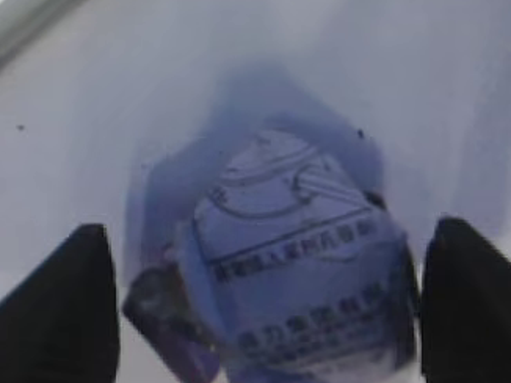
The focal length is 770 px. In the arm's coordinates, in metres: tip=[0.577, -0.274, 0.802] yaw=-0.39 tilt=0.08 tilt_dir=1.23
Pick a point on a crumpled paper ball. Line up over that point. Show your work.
Crumpled paper ball: at (295, 306)
Where the gripper would land: (265, 243)
Error right in the image ~ 0.004 m
Error up in the image ~ -0.002 m
Image right, in the arm's axes = (cos(yaw), sin(yaw)) = (cos(-0.39), sin(-0.39)) = (0.925, -0.380)
Image up, in the arm's axes = (-sin(yaw), cos(yaw)) = (0.380, 0.925)
Move = error right * image right + error up * image up = 0.004 * (0.925, -0.380) + (-0.002) * (0.380, 0.925) = (0.003, -0.003) m
Target = tip + move = (0.577, -0.274) + (0.003, -0.003) = (0.580, -0.277) m
Distance to move = sqrt(0.003**2 + (-0.003)**2) = 0.004 m
Lined up before the move (within 0.02 m)? 0.004 < 0.02, so yes
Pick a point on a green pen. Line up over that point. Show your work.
Green pen: at (5, 10)
Where the gripper would land: (265, 243)
Error right in the image ~ -0.038 m
Error up in the image ~ 0.036 m
Image right, in the arm's axes = (cos(yaw), sin(yaw)) = (cos(-0.39), sin(-0.39)) = (0.925, -0.380)
Image up, in the arm's axes = (-sin(yaw), cos(yaw)) = (0.380, 0.925)
Move = error right * image right + error up * image up = -0.038 * (0.925, -0.380) + 0.036 * (0.380, 0.925) = (-0.021, 0.048) m
Target = tip + move = (0.577, -0.274) + (-0.021, 0.048) = (0.556, -0.226) m
Distance to move = sqrt((-0.021)**2 + 0.048**2) = 0.052 m
Lined up before the move (within 0.02 m)? 0.052 >= 0.02, so no
